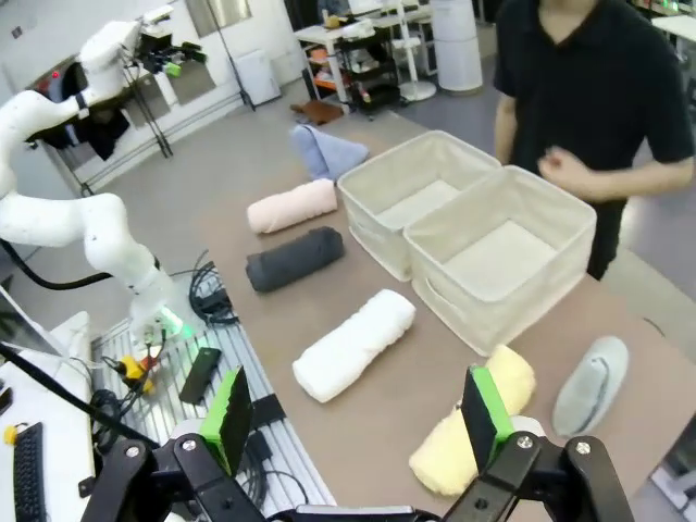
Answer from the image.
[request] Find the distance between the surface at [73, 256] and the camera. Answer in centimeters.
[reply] 300
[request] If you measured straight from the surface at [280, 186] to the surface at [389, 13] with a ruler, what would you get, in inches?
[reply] 107
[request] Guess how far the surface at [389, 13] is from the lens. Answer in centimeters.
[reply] 290
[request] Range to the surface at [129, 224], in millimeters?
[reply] 2993
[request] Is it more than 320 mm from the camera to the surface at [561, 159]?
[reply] Yes.
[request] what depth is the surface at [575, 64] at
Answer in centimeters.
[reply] 56
